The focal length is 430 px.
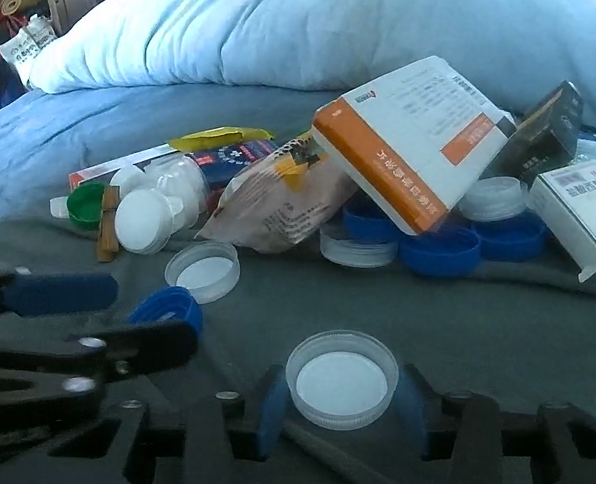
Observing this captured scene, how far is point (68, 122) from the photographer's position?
612 millimetres

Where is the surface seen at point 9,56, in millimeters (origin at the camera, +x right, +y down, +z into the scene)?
(-1390, -895, 1622)

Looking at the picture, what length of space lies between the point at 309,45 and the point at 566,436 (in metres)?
0.498

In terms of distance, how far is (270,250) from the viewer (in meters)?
0.225

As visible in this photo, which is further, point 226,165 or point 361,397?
point 226,165

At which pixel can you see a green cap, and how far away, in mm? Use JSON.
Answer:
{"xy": [86, 210], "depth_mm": 291}

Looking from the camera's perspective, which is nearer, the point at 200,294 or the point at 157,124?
the point at 200,294

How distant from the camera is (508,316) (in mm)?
175

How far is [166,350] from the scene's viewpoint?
0.151 meters

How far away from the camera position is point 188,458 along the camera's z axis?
68mm

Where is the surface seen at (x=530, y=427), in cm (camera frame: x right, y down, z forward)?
(5.0, 4.0, 7.9)

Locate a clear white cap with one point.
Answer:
[341, 384]

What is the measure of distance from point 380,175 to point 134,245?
15.3 cm

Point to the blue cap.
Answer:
[168,310]

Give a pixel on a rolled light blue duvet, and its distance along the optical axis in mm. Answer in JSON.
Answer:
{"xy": [369, 16], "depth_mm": 428}

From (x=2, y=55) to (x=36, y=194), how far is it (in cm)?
191.1

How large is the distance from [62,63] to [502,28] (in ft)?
2.698

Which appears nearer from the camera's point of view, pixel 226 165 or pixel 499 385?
pixel 499 385

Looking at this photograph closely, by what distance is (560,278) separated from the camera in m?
0.181

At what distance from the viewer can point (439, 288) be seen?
0.196 meters

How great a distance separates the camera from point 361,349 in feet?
0.471

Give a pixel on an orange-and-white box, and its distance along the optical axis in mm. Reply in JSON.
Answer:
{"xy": [410, 145], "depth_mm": 198}
